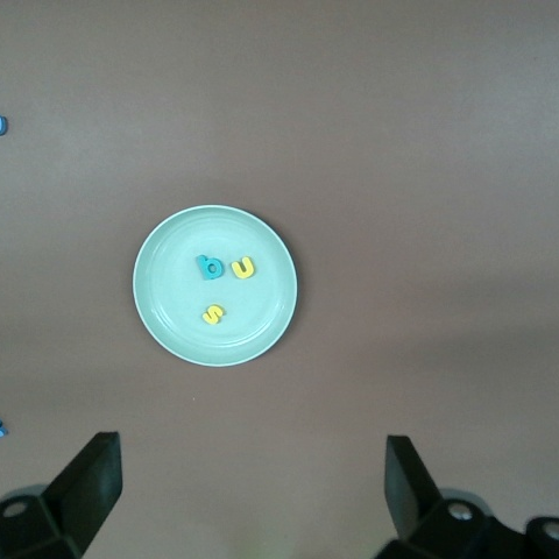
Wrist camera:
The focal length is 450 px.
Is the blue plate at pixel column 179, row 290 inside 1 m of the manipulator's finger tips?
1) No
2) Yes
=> 2
